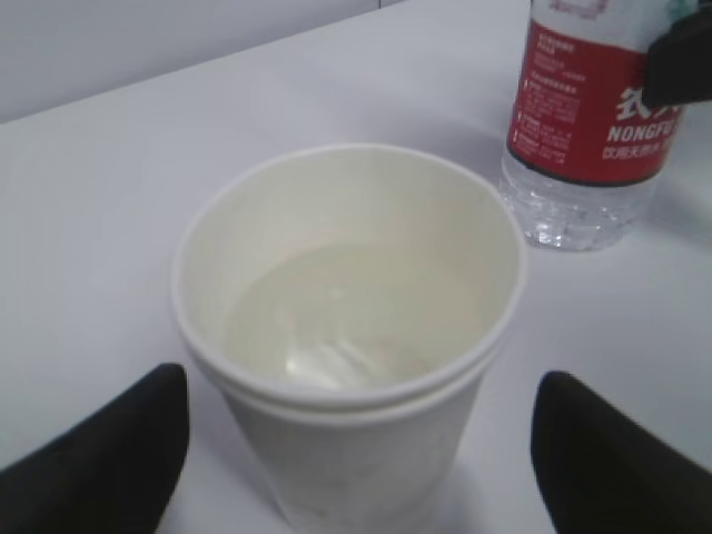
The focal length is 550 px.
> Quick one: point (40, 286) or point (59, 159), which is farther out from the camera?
point (59, 159)
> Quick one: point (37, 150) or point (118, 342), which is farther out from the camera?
point (37, 150)
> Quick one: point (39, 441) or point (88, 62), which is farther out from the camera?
point (88, 62)
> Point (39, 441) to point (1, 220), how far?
13.5 cm
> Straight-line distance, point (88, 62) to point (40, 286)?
23.0 cm
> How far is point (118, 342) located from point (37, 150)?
17.4 cm
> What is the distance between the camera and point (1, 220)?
25.8 cm
